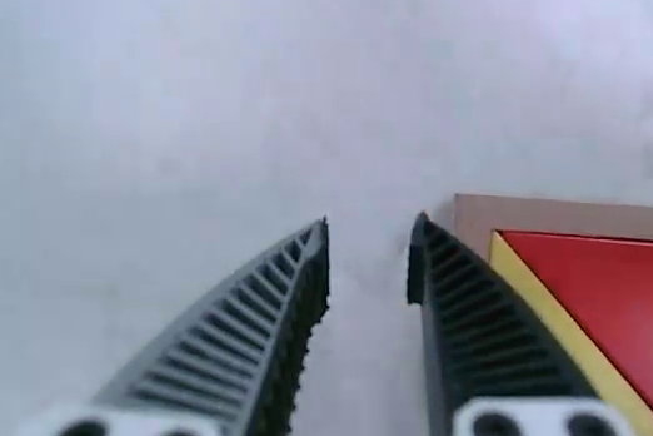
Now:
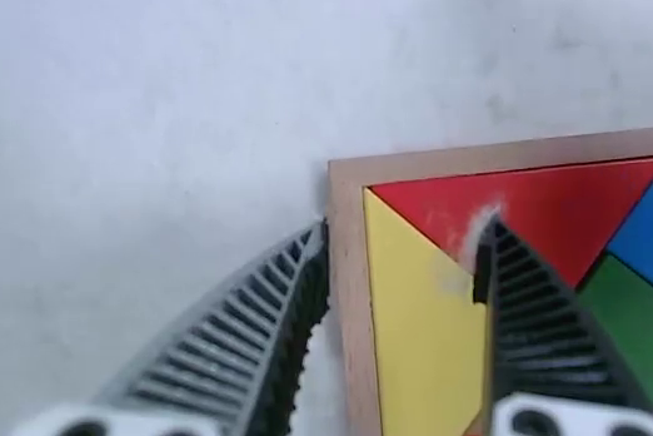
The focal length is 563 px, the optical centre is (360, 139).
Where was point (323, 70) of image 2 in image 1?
[463, 87]
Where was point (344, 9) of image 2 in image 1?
[497, 19]
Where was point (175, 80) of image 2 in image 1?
[296, 69]
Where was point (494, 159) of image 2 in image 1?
[650, 230]
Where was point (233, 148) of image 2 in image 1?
[350, 158]
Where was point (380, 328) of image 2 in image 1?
hidden
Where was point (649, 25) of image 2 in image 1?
out of view
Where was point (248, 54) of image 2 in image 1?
[381, 53]
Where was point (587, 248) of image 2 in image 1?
out of view
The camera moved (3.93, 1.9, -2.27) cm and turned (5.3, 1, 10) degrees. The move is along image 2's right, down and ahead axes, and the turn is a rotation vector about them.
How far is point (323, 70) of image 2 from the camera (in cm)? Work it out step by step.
Same point in image 1: (463, 87)
Lens distortion: small
With the camera's turn undone = (463, 87) rotated by (-5.3, -1, -10) degrees = (446, 123)
Shift in x = 446 − 323 = 123 px
Pixels from centre = 446 − 360 = 86 px
Depth = (focal length × move right − pixels from centre × move ahead) ÷ shift = (563 × 3.93 − 86 × (-2.27)) ÷ 123 = (2212.59 − (-195.22)) ÷ 123 = 2407.81 ÷ 123 = 19.6 cm
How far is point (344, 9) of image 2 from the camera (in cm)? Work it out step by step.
Same point in image 1: (497, 19)
Lens distortion: small
With the camera's turn undone = (497, 19) rotated by (-5.3, -1, -10) degrees = (467, 52)
Shift in x = 467 − 344 = 123 px
Pixels from centre = 467 − 360 = 107 px
Depth = (focal length × move right − pixels from centre × move ahead) ÷ shift = (563 × 3.93 − 107 × (-2.27)) ÷ 123 = (2212.59 − (-242.89)) ÷ 123 = 2455.48 ÷ 123 = 20.0 cm
